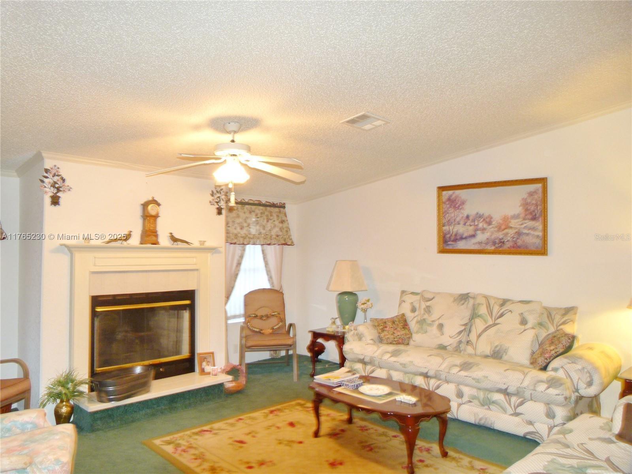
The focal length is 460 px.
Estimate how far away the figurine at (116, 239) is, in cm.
413.2
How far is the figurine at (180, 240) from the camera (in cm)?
454.4
